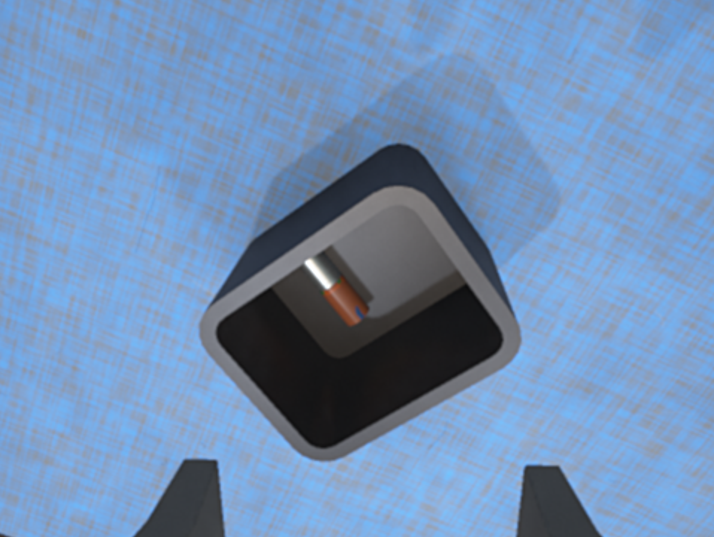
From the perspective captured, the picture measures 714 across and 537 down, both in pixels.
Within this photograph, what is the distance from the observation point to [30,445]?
0.373 metres

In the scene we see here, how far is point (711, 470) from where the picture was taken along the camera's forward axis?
0.349 m

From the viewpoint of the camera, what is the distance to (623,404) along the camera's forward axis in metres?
0.337

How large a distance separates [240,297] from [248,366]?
0.034 metres

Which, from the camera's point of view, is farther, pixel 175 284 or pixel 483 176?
pixel 175 284

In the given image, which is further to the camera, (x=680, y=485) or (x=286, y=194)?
(x=680, y=485)

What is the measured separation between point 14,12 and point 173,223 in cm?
11.7

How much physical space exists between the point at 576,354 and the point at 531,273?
5.3 cm

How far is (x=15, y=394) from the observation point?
36.0cm

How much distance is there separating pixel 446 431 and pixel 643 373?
4.28 inches

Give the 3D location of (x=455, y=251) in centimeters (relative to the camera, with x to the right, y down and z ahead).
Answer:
(3.6, -0.6, 22.6)

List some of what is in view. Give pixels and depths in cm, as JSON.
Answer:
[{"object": "battery", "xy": [336, 288], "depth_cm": 30.3}, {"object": "bin", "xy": [404, 324], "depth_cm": 31.9}]

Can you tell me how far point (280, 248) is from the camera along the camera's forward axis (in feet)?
0.809

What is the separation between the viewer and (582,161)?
0.949ft

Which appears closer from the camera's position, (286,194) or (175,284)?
(286,194)

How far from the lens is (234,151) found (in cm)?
29.7

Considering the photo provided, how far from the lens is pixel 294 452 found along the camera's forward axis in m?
0.363

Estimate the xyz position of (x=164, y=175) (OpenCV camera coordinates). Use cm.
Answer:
(-9.4, -4.6, 30.4)
